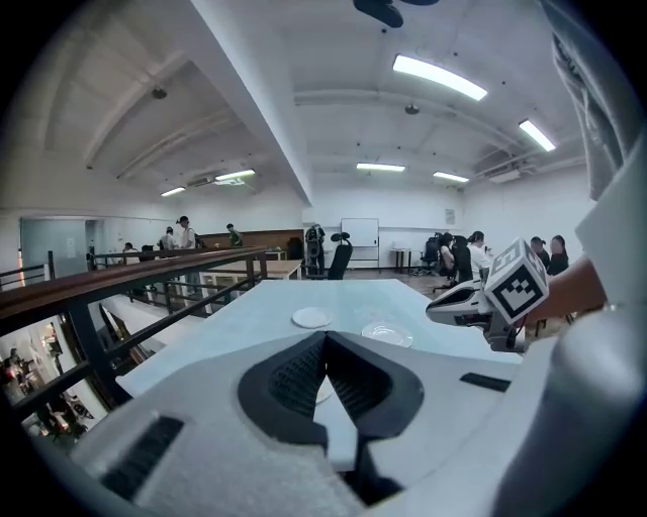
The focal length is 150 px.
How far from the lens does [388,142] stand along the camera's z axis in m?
3.095

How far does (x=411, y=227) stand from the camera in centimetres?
486.8

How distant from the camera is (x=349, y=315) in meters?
0.577

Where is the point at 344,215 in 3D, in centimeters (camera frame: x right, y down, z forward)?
(68.1, -137.2, 485.6)

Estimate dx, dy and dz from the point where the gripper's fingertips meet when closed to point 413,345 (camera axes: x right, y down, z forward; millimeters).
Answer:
(252, 201, 255)

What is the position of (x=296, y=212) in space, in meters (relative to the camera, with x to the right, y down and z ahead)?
(-0.911, -1.544, 5.068)

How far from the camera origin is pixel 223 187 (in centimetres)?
486.1

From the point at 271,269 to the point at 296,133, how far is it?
2.375m

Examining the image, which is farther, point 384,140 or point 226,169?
point 226,169

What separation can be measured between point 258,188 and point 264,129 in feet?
14.222

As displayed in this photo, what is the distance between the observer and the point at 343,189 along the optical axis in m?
4.762

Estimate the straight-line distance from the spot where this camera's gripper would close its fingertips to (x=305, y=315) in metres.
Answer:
0.495

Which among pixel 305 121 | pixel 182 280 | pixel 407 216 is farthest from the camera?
pixel 407 216

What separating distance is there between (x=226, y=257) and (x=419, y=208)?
5879 mm

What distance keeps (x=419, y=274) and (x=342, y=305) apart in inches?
181.31

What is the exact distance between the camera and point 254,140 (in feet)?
9.490

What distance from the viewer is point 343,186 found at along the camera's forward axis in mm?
4752

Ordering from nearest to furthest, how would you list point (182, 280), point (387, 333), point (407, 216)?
point (387, 333) → point (182, 280) → point (407, 216)

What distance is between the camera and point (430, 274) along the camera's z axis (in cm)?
431.7

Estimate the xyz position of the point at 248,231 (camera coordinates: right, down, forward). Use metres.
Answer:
(-2.682, -0.922, 5.097)

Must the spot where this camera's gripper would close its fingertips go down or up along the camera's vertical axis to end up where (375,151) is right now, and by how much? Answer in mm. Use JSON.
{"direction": "up", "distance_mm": 2908}

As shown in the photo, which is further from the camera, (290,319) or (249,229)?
(249,229)

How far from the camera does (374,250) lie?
16.324 ft

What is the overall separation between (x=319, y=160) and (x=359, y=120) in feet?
5.327

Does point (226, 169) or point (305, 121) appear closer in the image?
point (305, 121)

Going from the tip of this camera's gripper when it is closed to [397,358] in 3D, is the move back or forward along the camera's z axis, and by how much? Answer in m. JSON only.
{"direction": "back", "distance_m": 0.045}

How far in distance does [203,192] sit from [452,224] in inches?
385.46
